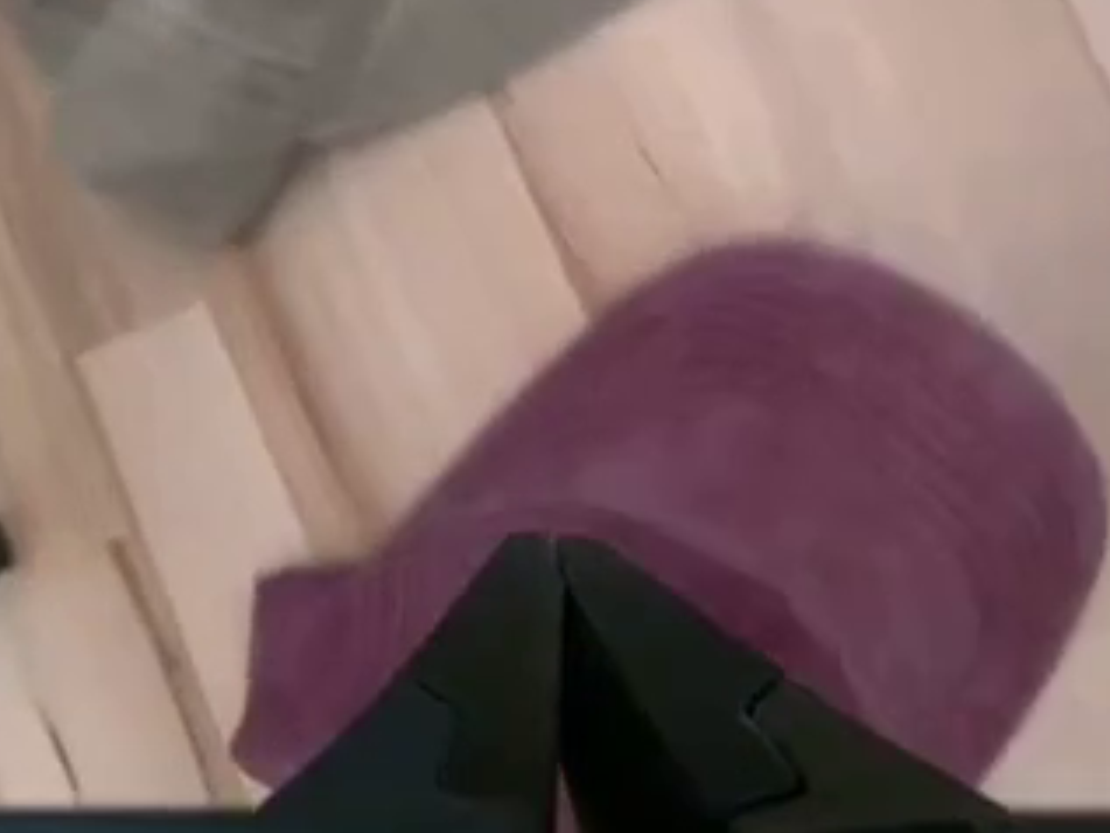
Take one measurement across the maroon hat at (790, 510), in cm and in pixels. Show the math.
True span: about 16.1 cm
Edges: (410, 513), (1103, 509)
Apparent span = sqrt((1103 - 410)^2 + (513 - 509)^2) = 693 px
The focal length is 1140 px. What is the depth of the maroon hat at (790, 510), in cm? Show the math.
Depth = focal length * true span / apparent span = 1140 * 16.1 / 693 = 26.5 cm
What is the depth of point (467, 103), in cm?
30.2
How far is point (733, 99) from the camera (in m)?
0.29
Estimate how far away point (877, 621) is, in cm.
24.2
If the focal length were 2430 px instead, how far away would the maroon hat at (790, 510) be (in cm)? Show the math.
Depth = focal length * true span / apparent span = 2430 * 16.1 / 693 = 56.5 cm
